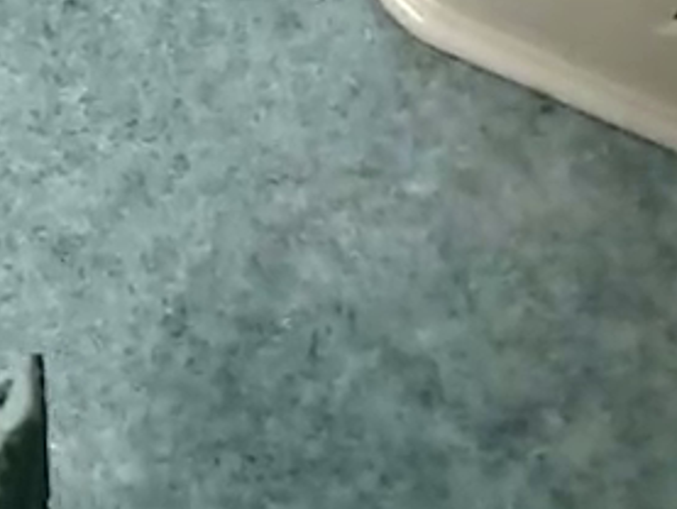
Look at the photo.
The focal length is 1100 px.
### Give an estimate of the distance between pixel [424, 380] and pixel [441, 292]. Report lengths in mm. Digits only.
13

### How far into the scene is pixel [441, 292], counting from the camera? Report lengths in mm. Digits only.
161

### What is the depth value of pixel [463, 380]? Report lengths in mm. Digits only.
160

